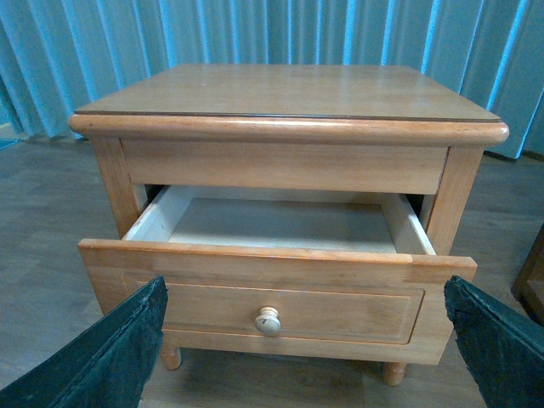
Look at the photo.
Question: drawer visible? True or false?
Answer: true

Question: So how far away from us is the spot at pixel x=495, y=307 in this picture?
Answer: 8.1 centimetres

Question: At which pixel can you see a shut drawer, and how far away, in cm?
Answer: I don't see the shut drawer anywhere in the frame.

